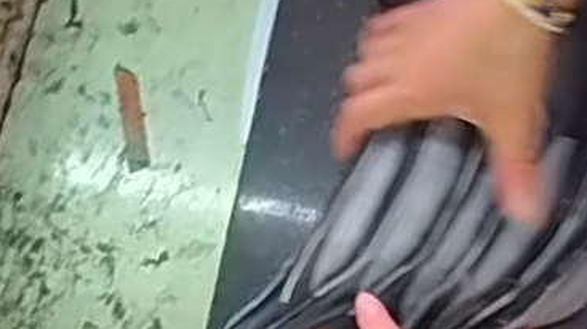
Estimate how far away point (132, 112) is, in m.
0.611
